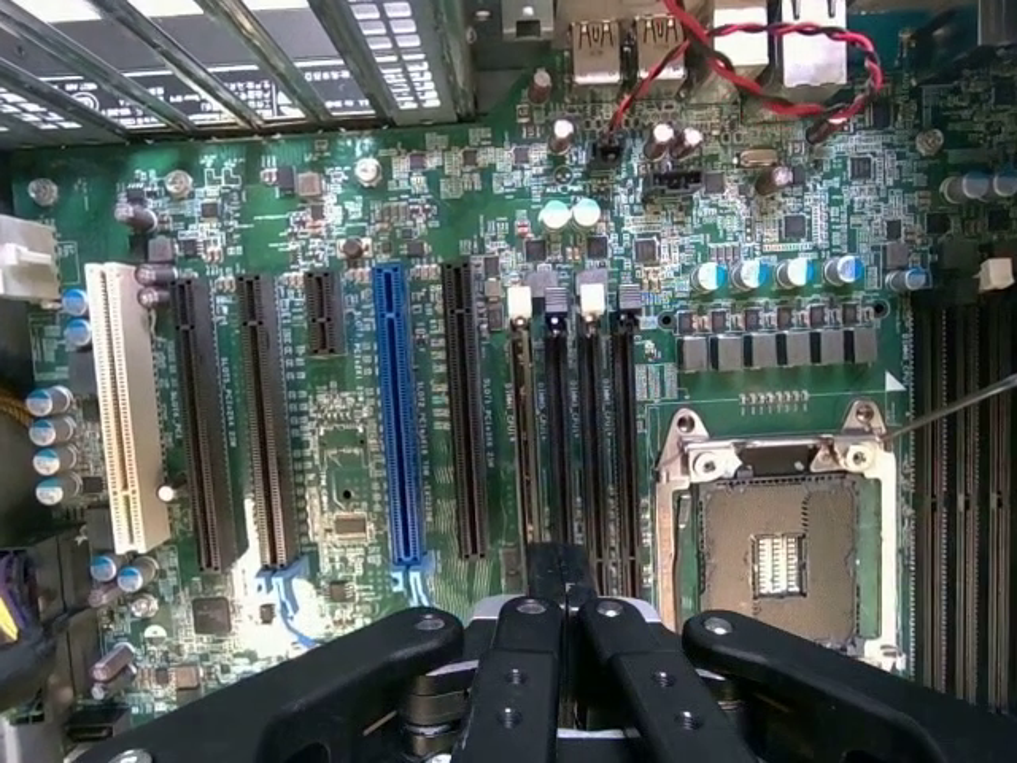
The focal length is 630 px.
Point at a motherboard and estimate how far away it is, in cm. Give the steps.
Position in the image: (366, 364)
Endpoints: (54, 407), (912, 352)
Size in the image = sqrt((912 - 54)^2 + (407 - 352)^2) = 860 px
True size: about 26.8 cm
Distance = focal length * true size / size in the image = 630 * 26.8 / 860 = 19.6 cm
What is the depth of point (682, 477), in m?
0.195
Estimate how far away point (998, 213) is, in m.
0.190
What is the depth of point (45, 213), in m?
0.191
